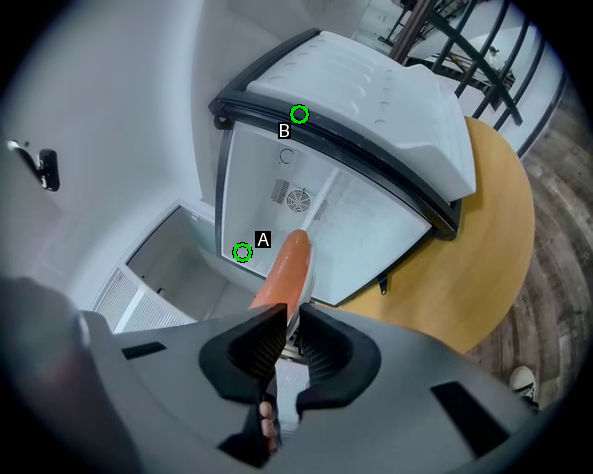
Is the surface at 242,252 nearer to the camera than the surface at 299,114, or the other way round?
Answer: The surface at 299,114
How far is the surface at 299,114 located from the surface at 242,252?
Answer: Roughly 41.7 centimetres
